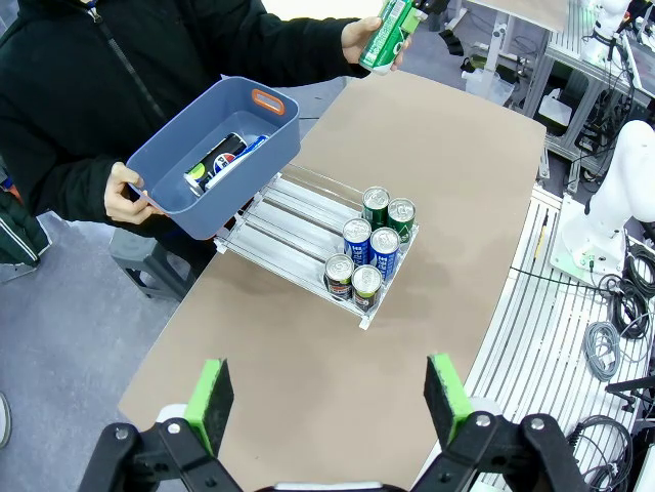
Does the dark can seen at (366,277) fit in 2cm of space side to side? Answer in JSON.

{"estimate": false}

Which lies at the greater depth: the rack seen at (288,231) or the dark can seen at (366,277)? Answer in JSON.

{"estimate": "rack"}

